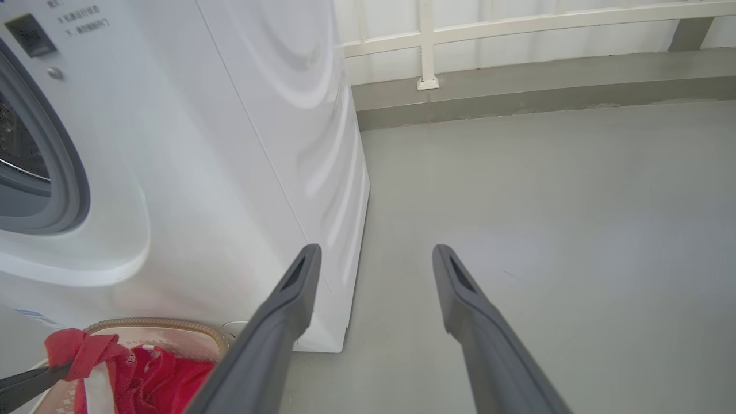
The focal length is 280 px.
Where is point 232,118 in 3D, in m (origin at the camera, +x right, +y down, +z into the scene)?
(-0.103, -0.087, 0.215)

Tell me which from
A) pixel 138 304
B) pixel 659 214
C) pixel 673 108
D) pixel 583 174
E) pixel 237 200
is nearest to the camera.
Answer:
pixel 237 200

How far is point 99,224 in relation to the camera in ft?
1.01

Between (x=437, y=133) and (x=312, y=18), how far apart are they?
68.5 cm

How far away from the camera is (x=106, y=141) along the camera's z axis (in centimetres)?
22.3

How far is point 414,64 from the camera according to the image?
1.11 m

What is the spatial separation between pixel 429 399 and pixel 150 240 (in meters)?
0.42

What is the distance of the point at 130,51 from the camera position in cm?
15.5

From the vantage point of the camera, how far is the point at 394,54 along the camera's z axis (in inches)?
43.06

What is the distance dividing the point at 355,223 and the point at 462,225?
26.0cm

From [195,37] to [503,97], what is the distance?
1.02 m

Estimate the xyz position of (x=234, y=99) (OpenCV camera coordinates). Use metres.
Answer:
(-0.102, -0.102, 0.217)

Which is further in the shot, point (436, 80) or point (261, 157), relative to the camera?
point (436, 80)

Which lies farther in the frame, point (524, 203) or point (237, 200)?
point (524, 203)

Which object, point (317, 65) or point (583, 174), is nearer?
point (317, 65)

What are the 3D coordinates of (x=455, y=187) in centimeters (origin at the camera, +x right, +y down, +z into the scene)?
(24.3, -11.7, 76.7)

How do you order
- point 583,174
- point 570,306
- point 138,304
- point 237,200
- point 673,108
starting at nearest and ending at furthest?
point 237,200
point 138,304
point 570,306
point 583,174
point 673,108

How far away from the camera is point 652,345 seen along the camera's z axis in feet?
1.37

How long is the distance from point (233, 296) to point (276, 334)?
0.32 metres

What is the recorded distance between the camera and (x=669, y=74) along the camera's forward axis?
0.87 meters

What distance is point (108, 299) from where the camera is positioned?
0.40 meters

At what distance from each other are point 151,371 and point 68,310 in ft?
0.73

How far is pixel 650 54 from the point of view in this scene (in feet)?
3.29
